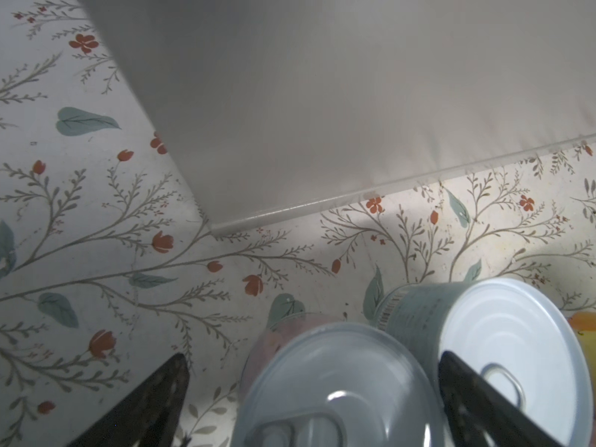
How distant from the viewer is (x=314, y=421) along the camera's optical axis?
80mm

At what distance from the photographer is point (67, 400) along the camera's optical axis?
0.12m

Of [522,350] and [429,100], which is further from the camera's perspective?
[522,350]

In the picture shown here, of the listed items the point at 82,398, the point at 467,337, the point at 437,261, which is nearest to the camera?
the point at 467,337

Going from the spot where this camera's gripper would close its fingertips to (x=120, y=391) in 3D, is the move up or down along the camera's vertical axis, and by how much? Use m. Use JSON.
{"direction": "down", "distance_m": 0.026}

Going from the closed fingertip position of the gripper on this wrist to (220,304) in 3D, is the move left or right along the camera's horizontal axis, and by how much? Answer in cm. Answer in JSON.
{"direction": "left", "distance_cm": 4.8}

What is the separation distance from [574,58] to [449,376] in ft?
0.36

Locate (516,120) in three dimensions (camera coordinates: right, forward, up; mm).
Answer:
(109, 119, 48)

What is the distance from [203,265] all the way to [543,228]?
26.2 cm

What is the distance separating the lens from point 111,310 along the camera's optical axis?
13.6 cm

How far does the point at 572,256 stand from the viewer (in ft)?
0.64

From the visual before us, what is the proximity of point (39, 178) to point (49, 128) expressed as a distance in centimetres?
2.9

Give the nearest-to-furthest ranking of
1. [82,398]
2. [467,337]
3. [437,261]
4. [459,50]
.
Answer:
[459,50], [467,337], [82,398], [437,261]

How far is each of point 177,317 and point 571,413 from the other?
18.4 cm

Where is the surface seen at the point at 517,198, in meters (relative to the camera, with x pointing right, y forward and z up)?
(0.184, 0.200, 0.020)

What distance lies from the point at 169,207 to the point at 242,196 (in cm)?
6.9

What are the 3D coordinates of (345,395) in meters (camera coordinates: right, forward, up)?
(0.016, 0.083, -0.053)

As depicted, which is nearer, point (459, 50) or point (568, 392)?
point (459, 50)

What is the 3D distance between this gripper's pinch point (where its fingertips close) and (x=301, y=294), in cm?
6.0

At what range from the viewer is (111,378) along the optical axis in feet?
0.42

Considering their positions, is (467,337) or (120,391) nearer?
(467,337)

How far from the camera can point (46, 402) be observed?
0.402 feet

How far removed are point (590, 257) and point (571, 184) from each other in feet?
0.20

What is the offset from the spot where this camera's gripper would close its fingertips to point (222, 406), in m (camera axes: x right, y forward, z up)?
(-0.043, 0.038, -0.037)

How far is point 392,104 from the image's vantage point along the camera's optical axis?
0.246 ft

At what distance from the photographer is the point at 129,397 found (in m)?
0.07

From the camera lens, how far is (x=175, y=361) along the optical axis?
0.297ft
